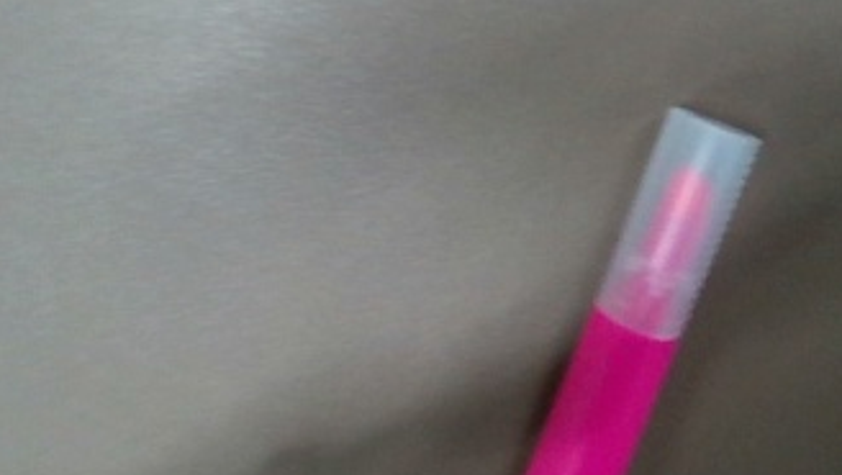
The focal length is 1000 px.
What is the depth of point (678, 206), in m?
0.16
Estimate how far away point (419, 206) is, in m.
0.16
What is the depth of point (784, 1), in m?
0.16
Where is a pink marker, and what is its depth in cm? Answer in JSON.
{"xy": [704, 157], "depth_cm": 15.8}
